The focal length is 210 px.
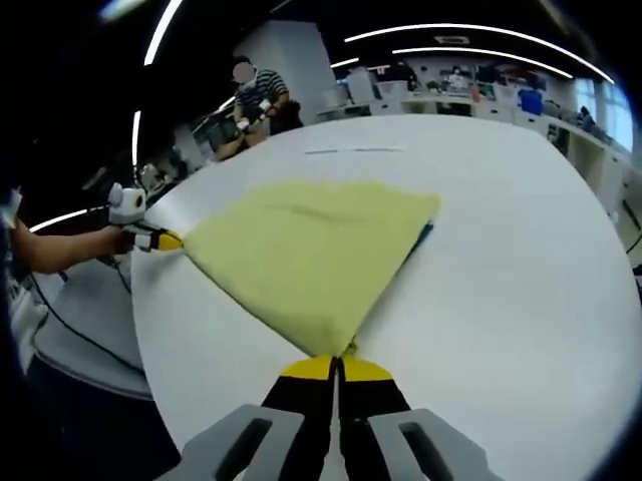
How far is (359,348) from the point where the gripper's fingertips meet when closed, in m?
0.013

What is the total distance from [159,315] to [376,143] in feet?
1.849

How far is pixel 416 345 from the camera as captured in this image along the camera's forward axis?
4.95 inches

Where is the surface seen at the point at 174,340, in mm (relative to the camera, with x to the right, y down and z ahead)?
(-179, 95, 179)

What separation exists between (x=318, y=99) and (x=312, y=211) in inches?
119.44

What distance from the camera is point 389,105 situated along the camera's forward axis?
1817 millimetres

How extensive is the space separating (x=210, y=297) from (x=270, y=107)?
1.616 m

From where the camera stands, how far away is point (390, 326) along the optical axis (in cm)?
14.2

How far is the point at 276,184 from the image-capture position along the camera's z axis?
0.404 m

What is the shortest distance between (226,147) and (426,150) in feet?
4.152

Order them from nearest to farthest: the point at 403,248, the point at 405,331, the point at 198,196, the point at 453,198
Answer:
the point at 405,331, the point at 403,248, the point at 453,198, the point at 198,196

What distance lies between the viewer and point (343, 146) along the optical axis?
20.03 inches

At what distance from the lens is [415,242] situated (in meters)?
0.183

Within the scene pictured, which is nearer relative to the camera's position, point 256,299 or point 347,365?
point 347,365

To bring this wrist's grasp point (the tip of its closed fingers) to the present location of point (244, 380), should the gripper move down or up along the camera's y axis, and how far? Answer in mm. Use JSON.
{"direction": "down", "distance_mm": 40}

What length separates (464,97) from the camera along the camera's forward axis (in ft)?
4.470

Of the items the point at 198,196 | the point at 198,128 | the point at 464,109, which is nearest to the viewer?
the point at 198,196

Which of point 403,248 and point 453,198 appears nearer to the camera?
point 403,248

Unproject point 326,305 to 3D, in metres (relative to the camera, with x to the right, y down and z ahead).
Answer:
(-0.004, 0.037, 0.159)

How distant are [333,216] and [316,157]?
32.1 centimetres

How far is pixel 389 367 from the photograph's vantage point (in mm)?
120

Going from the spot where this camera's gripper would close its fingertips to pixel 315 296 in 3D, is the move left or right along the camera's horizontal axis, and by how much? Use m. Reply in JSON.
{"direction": "left", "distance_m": 0.024}

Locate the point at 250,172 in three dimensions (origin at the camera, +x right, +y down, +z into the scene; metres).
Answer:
(-0.251, -0.260, 0.588)

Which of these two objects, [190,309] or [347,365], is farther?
[190,309]

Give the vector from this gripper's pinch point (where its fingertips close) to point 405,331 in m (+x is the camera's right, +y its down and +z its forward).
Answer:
(0.040, -0.004, 0.008)

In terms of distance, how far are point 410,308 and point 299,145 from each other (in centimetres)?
71.7

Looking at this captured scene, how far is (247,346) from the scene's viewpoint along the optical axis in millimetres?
158
